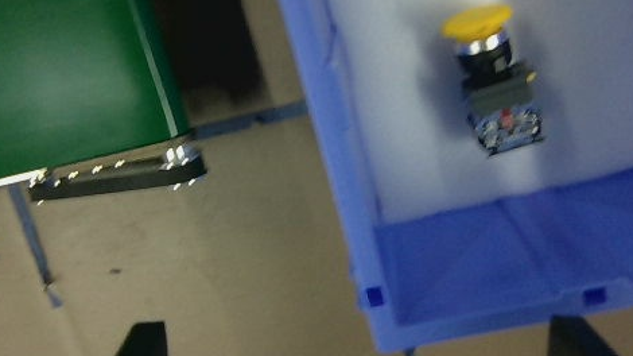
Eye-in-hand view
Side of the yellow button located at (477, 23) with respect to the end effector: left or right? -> Right.
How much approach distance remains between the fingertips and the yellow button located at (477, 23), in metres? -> About 0.178 m.
